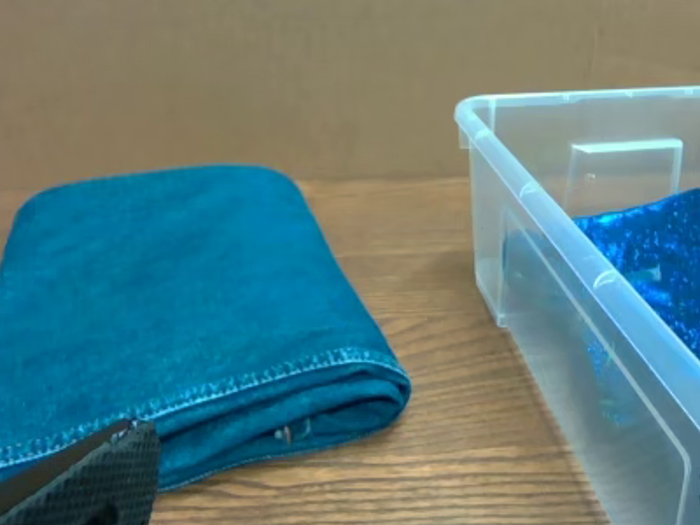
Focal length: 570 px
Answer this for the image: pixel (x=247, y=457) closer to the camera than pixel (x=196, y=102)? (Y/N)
Y
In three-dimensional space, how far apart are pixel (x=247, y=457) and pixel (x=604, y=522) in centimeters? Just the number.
17.5
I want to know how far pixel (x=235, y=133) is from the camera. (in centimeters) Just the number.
59.7
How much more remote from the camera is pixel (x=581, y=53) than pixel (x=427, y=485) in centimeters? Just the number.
26.2
